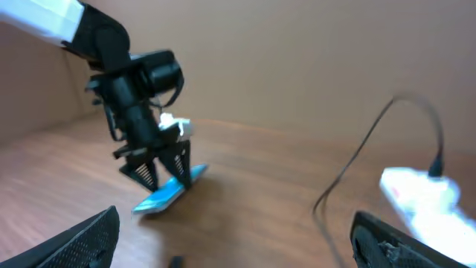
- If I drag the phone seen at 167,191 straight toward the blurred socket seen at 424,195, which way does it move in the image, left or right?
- Right.
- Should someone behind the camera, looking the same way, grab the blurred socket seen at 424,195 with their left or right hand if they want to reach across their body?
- Left.
